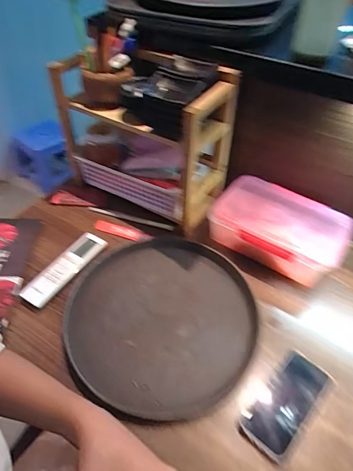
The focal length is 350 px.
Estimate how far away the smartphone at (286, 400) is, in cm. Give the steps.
Opposite edges: (315, 364), (255, 447)
Real span across the view: about 15.9 cm
Apparent span = sqrt((315 - 255)^2 + (447 - 364)^2) = 102 px
Depth = focal length * real span / apparent span = 350 * 15.9 / 102 = 54.6 cm
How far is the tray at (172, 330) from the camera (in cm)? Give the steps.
Opposite edges: (61, 329), (260, 329)
Real span across the view: about 36.8 cm
Apparent span = 260 - 61 = 199 px
Depth = focal length * real span / apparent span = 350 * 36.8 / 199 = 64.7 cm
